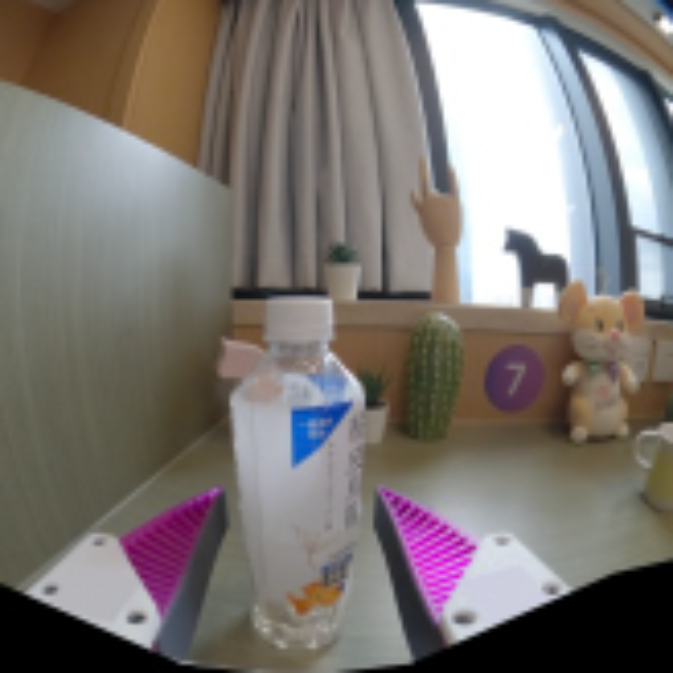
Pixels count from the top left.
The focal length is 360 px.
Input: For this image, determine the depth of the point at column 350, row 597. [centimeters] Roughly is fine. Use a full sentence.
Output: The point at column 350, row 597 lies at roughly 22 centimeters from the camera.
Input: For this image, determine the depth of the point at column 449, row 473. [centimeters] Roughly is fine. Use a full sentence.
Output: The point at column 449, row 473 lies at roughly 41 centimeters from the camera.
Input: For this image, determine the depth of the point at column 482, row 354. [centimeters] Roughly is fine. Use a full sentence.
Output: The point at column 482, row 354 lies at roughly 57 centimeters from the camera.
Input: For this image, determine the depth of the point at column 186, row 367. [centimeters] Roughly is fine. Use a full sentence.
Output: The point at column 186, row 367 lies at roughly 47 centimeters from the camera.
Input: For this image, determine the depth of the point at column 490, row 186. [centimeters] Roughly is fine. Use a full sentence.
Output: The point at column 490, row 186 lies at roughly 111 centimeters from the camera.
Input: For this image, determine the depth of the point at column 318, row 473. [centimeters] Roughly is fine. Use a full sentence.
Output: The point at column 318, row 473 lies at roughly 14 centimeters from the camera.
